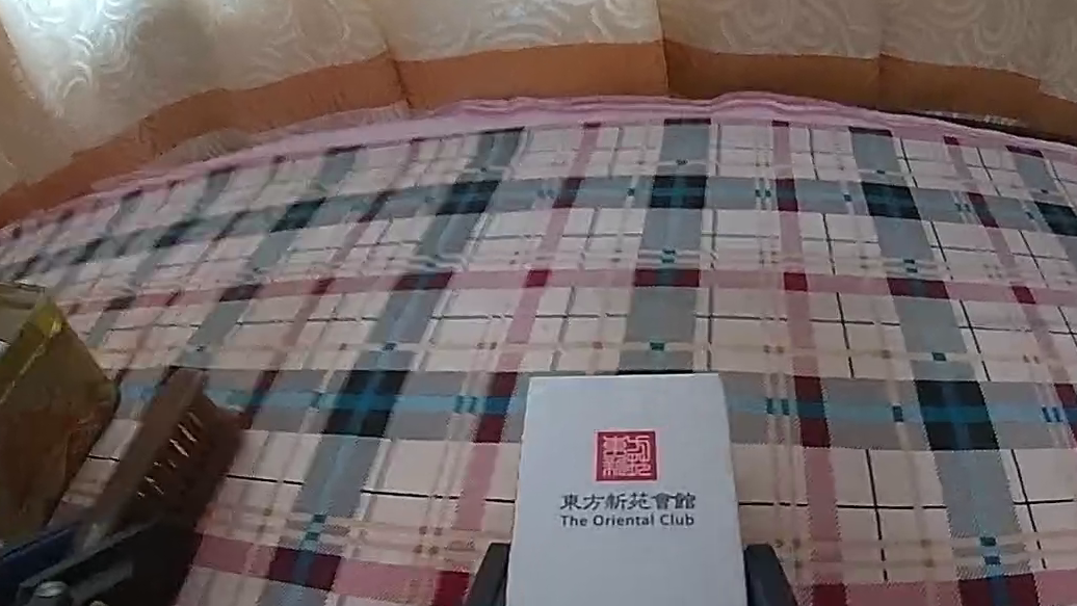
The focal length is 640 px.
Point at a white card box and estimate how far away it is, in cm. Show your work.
Position in the image: (627, 574)
Opposite edges: (509, 574), (743, 570)
Apparent size = sqrt((743 - 509)**2 + (574 - 570)**2) = 234 px
Actual size ~ 4.0 cm
Depth = focal length * actual size / apparent size = 640 * 4.0 / 234 = 10.9 cm
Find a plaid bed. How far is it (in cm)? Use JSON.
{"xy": [981, 430], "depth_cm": 15.4}
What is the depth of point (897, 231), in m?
0.213
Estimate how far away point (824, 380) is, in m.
0.169
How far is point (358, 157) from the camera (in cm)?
27.9
